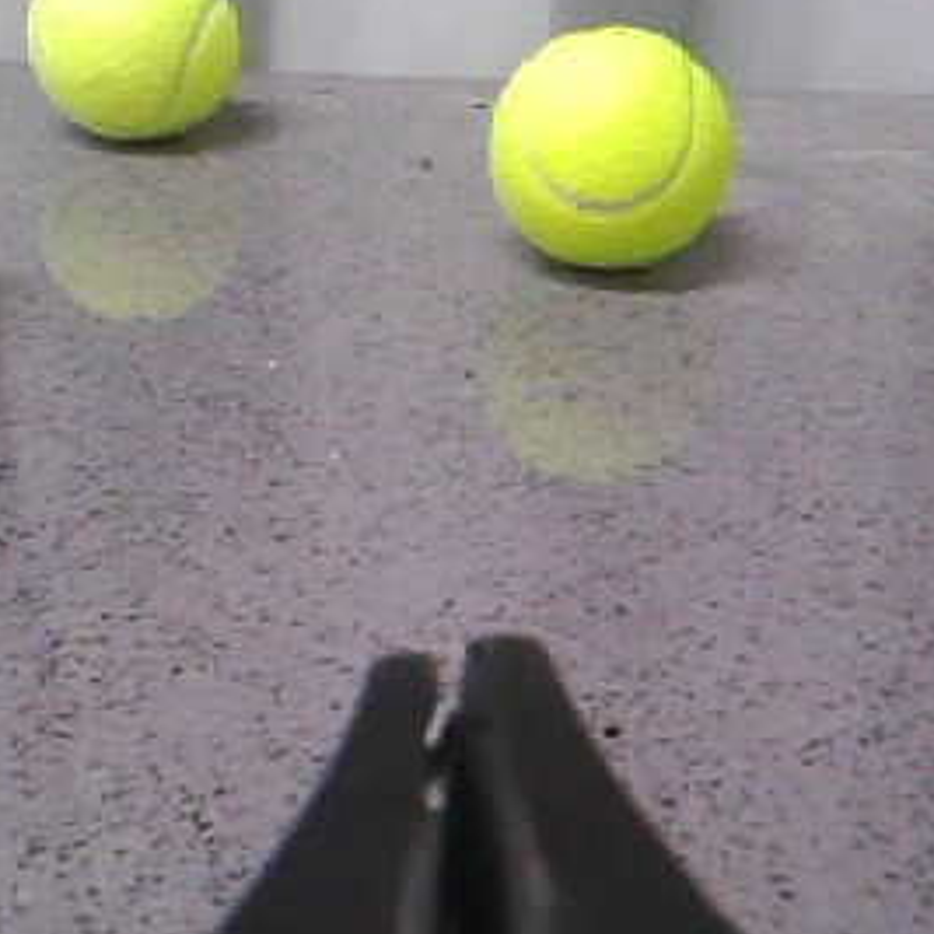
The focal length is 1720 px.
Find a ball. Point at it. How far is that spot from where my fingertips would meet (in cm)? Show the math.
Where the fingertips would meet: at (498, 778), depth ≈ 11.7 cm
Ball: at (134, 22), depth ≈ 54.0 cm
Forward = object depth - fingertip depth = 54.0 - 11.7 = 42.3 cm
Right of the fingertips ≈ -10.3 cm
Down from the fingertips ≈ -12.1 cm
Straight-line distance = √(forward² + right² + down²) = √(42.3² + (-10.3)² + (-12.1)²) = 45.2 cm
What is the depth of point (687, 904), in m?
0.080
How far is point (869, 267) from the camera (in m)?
0.496
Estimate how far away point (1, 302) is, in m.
0.441
